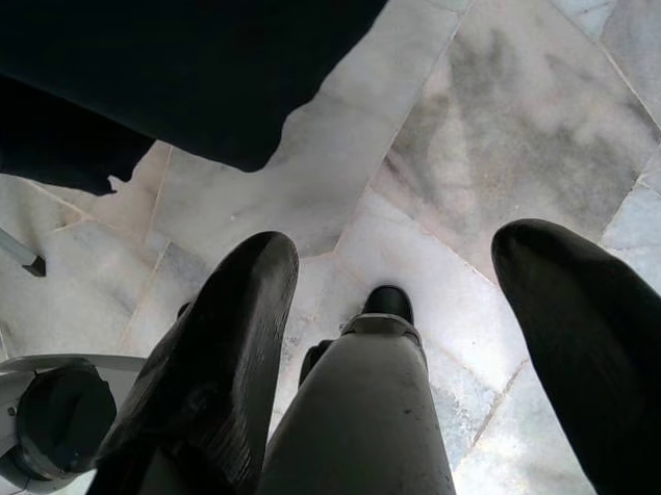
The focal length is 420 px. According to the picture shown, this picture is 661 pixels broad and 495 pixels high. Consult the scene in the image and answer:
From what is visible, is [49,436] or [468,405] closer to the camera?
[49,436]

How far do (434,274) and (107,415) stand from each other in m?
0.432

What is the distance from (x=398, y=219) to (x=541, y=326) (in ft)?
1.752

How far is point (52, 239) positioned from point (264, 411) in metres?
0.782

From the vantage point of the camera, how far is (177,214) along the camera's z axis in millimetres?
669

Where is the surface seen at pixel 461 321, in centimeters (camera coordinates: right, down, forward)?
(18.8, 10.7, 59.8)

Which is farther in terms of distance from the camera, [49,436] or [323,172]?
[323,172]

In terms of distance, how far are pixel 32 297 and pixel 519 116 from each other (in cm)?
83.3

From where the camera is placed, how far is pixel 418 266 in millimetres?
607

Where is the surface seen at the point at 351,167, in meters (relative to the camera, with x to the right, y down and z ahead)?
(0.032, -0.118, 0.623)

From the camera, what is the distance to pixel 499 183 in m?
0.590

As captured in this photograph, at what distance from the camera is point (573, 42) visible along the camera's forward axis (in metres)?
0.574

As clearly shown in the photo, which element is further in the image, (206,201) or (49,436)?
(206,201)

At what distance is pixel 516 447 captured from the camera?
59.0 centimetres

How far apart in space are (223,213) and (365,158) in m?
0.236

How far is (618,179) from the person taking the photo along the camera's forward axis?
0.566 m

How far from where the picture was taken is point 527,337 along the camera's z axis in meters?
0.092

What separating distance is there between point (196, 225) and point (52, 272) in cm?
27.5

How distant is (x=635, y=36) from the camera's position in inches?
22.15

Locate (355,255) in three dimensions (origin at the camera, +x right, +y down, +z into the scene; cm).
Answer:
(3.8, 1.2, 62.3)

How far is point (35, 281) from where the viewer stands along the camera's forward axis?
717 mm
